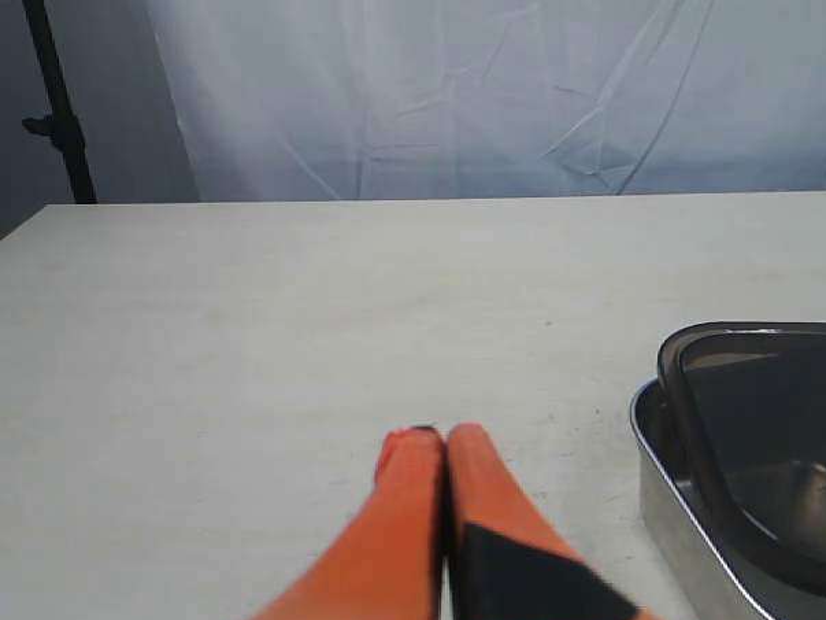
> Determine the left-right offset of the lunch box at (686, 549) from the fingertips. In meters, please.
0.101 meters to the right.
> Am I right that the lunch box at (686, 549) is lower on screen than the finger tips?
Yes.
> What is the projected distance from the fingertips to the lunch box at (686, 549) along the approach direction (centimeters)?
The lunch box at (686, 549): 12.6 centimeters.
